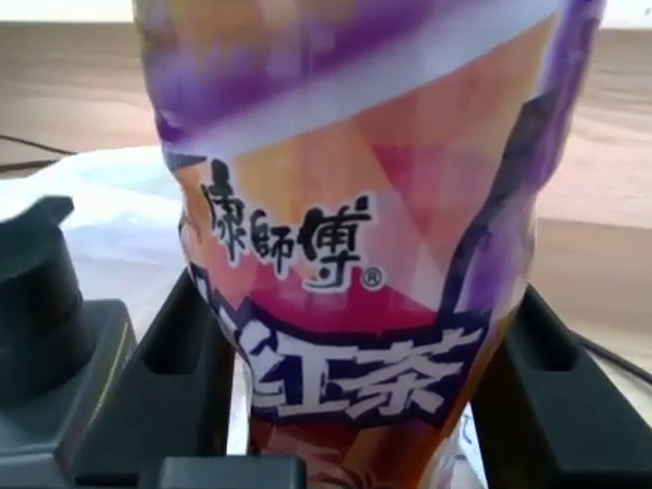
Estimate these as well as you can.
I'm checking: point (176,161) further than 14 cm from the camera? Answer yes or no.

No.

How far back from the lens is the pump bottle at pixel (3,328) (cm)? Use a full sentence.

The depth of the pump bottle at pixel (3,328) is 10.4 cm.

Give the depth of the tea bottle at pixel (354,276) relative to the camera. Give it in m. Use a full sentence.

Measured from the camera, the tea bottle at pixel (354,276) is 0.065 m away.

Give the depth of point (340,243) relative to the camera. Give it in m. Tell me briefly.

The camera sees point (340,243) at a depth of 0.063 m.

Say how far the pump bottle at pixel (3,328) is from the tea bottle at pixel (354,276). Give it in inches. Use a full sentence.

The straight-line distance between the pump bottle at pixel (3,328) and the tea bottle at pixel (354,276) is 3.3 in.

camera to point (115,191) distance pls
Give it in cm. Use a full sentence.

From where the picture was taken, point (115,191) is about 19.4 cm away.

